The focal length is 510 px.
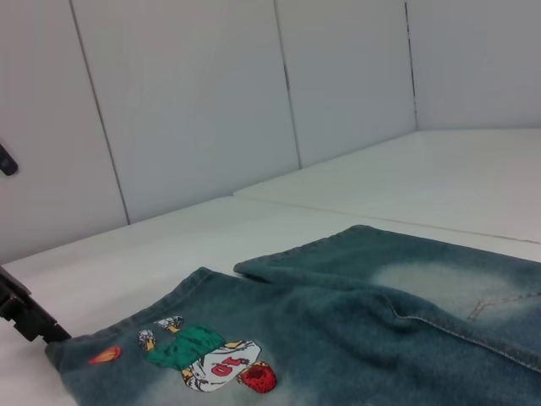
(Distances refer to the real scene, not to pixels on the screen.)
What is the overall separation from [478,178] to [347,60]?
0.46 meters

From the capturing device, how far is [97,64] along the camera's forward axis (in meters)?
0.86

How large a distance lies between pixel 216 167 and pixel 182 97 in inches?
5.84

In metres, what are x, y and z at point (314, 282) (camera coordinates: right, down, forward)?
(0.035, 0.071, 0.462)

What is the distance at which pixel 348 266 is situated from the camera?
21.28 inches

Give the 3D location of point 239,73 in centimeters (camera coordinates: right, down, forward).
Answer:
(-7.0, -25.6, 100.2)

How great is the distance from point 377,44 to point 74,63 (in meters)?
0.67

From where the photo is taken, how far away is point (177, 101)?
0.94 m

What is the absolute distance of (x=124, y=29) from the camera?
2.869 ft

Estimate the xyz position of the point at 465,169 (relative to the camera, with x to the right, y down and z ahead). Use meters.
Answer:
(0.320, -0.059, 0.869)

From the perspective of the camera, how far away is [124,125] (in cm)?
89.9

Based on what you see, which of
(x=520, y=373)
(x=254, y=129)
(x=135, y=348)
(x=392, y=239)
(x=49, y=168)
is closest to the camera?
(x=520, y=373)

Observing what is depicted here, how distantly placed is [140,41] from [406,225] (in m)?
0.56

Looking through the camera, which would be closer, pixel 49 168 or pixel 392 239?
pixel 392 239

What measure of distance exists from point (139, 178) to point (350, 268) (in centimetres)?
52.0

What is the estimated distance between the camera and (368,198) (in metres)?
0.80

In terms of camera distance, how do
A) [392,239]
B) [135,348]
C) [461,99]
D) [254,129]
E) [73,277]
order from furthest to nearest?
[461,99] → [254,129] → [73,277] → [392,239] → [135,348]

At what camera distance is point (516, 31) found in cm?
103.8

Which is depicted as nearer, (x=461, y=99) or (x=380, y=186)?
(x=380, y=186)

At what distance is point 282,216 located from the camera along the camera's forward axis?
788 mm

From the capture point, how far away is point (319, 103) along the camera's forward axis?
1.12m

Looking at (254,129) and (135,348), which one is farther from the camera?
(254,129)

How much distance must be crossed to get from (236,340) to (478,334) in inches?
7.69
